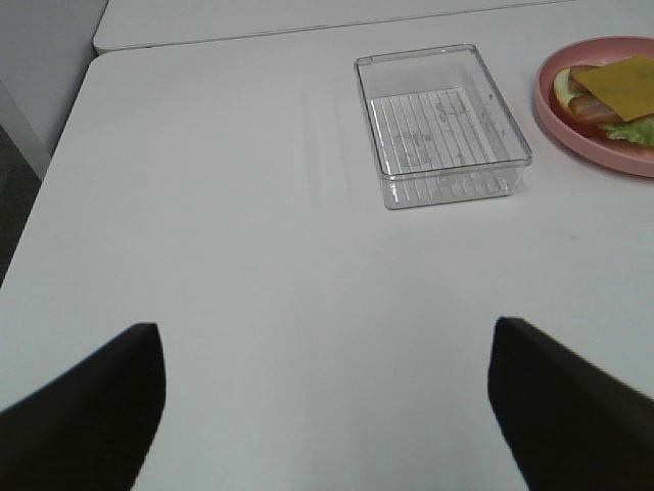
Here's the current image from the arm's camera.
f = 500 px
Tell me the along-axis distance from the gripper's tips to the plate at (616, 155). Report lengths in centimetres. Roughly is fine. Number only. 35
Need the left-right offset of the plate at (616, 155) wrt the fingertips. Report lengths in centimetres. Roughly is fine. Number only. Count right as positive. 27
